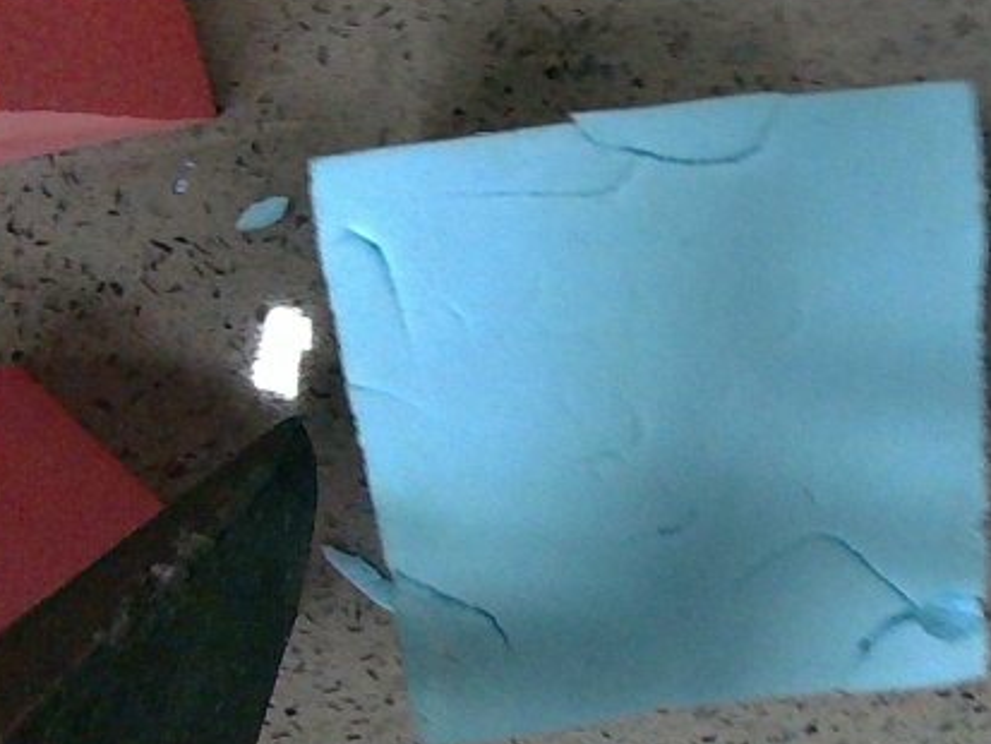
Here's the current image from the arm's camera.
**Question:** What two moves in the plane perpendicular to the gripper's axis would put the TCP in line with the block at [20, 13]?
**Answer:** Left by 6.7cm, then up by 4.4cm.

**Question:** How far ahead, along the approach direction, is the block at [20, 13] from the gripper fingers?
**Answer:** Approximately 1.2cm.

